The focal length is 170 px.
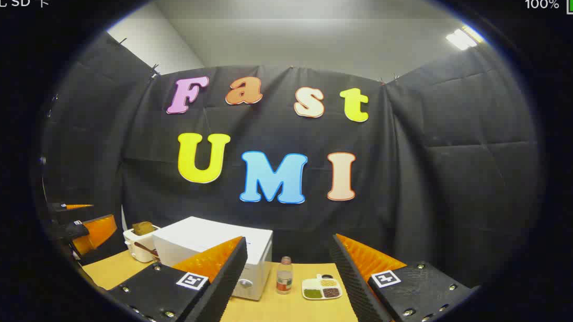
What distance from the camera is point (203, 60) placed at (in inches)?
73.07

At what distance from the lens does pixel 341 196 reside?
0.877 m

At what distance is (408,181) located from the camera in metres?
0.713

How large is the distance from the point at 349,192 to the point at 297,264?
52.4 cm

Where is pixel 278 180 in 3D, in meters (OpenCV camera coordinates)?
(-0.040, 0.115, 0.882)

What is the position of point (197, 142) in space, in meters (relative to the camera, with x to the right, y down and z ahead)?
(-0.510, -0.123, 0.867)

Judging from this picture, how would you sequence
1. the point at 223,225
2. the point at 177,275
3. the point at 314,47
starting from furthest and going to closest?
the point at 314,47 > the point at 223,225 > the point at 177,275

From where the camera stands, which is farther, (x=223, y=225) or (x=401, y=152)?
(x=401, y=152)

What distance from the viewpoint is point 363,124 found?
941 mm

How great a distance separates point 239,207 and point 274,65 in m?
1.044

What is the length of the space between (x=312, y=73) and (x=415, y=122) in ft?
2.428

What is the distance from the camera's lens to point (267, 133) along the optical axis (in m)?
0.910

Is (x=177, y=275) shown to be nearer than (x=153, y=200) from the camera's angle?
Yes

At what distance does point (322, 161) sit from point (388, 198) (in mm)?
464

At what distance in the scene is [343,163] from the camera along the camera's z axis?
35.69 inches

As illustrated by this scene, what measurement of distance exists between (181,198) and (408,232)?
1276 millimetres

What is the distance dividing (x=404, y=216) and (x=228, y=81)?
1.370 m

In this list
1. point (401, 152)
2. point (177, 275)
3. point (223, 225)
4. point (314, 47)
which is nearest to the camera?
point (177, 275)

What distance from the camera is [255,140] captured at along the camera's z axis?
90.0 cm

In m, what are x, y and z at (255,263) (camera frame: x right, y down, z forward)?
(-0.088, 0.323, 0.383)

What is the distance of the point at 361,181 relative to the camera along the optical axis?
894mm

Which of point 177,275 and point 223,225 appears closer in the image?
point 177,275

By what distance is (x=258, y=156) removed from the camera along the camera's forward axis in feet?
2.924
